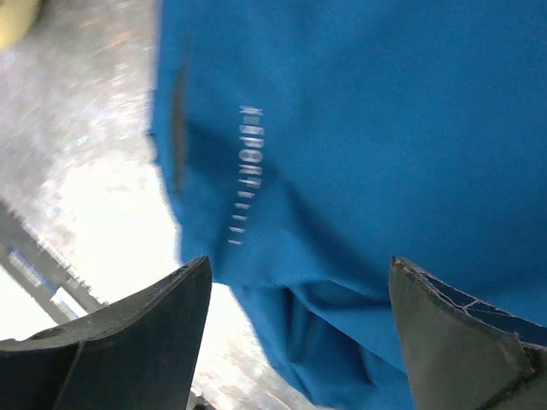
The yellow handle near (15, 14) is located 15.3 inches from the end effector's fingertips.
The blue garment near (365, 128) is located 3.9 inches from the end effector's fingertips.
